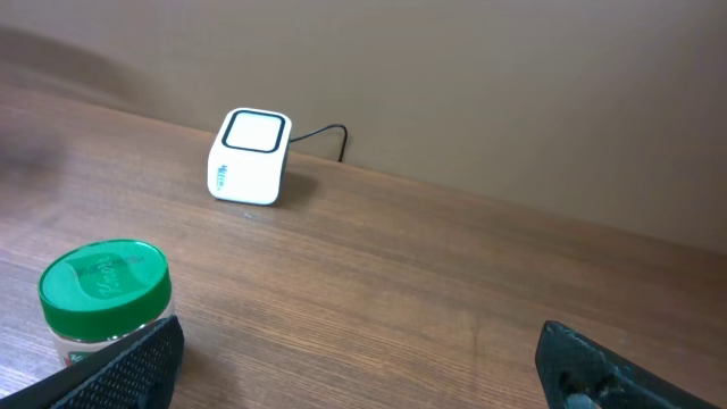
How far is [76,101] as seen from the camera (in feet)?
2.236

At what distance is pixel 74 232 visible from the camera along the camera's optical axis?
0.368m

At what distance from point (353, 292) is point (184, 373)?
0.526 feet

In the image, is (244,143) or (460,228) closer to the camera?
(244,143)

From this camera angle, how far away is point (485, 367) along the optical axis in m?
0.309

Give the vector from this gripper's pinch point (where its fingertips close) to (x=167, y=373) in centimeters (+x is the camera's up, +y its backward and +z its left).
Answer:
(-0.6, 0.7, 4.6)

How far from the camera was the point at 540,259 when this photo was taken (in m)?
0.473

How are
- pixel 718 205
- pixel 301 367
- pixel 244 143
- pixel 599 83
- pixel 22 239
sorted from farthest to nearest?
pixel 718 205, pixel 599 83, pixel 244 143, pixel 22 239, pixel 301 367

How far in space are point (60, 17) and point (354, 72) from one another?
0.524m

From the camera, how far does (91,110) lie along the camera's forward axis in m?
0.655

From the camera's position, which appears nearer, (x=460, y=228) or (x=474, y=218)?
(x=460, y=228)

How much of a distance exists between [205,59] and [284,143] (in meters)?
0.258

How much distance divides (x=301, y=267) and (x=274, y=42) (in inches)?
14.77

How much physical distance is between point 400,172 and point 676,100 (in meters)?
0.395

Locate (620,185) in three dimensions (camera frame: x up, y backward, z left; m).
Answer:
(0.027, -0.563, -0.402)

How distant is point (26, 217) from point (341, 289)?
33.1 cm

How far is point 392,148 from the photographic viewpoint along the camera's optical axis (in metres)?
0.611

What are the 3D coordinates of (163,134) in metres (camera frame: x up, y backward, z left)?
(0.116, -0.618, 0.333)

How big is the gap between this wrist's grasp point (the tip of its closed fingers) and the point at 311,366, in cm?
21.1

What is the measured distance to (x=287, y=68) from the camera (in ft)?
1.917

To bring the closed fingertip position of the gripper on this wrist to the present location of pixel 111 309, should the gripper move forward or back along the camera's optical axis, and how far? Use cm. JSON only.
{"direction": "forward", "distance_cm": 9.1}

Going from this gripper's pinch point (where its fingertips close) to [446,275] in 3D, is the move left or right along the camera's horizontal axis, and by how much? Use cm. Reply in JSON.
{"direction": "right", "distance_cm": 9.7}

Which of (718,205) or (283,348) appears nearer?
(283,348)

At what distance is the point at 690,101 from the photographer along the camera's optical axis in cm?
49.4

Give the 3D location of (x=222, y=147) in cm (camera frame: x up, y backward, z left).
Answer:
(6.9, -45.6, 17.1)

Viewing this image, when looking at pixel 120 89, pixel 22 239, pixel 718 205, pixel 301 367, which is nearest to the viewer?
pixel 301 367

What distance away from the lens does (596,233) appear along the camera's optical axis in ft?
1.859
